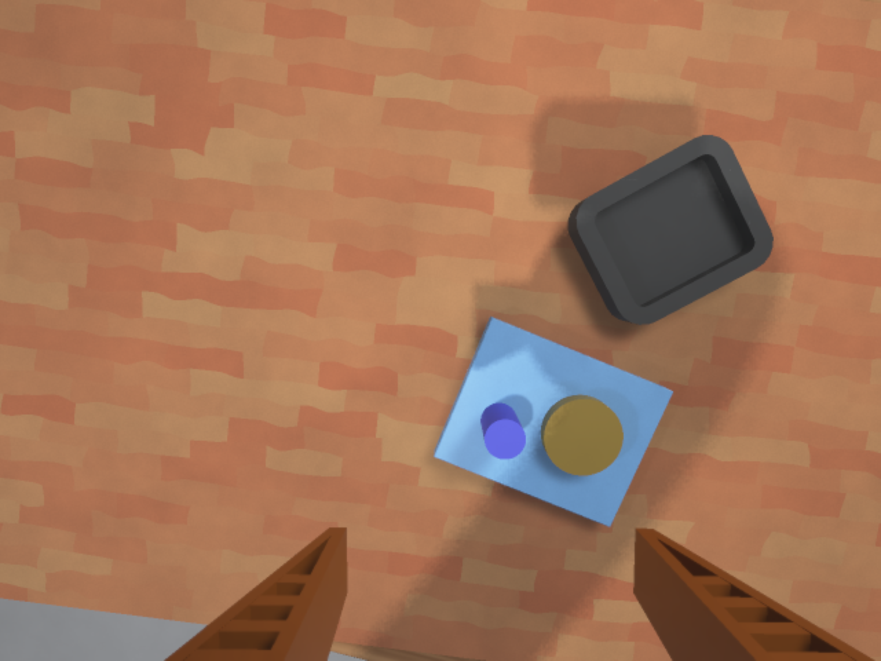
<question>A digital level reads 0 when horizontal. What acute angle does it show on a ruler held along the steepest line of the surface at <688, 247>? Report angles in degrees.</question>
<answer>Around 0 deg</answer>
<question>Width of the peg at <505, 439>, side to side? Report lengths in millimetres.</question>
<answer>Around 19 mm</answer>
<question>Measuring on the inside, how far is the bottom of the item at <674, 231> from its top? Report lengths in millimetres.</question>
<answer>Around 9 mm</answer>
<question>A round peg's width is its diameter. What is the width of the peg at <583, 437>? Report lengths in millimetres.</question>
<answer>Around 39 mm</answer>
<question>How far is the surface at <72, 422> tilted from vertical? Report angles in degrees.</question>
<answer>Around 90 deg</answer>
